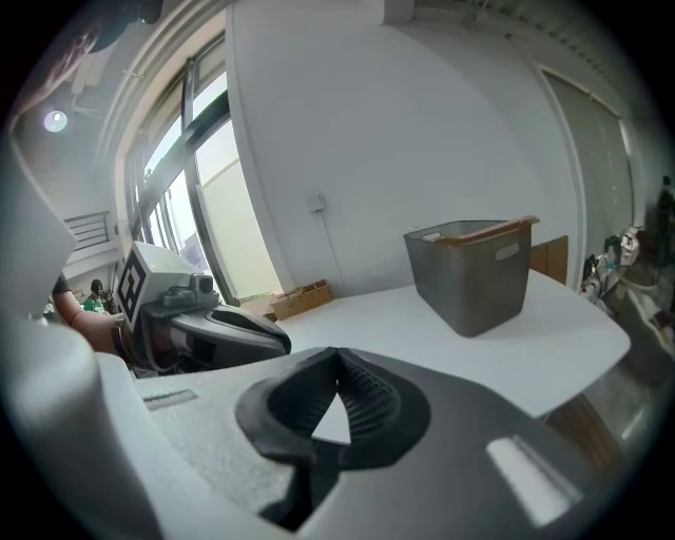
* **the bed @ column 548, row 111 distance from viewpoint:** Not in this picture.
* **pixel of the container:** column 476, row 277
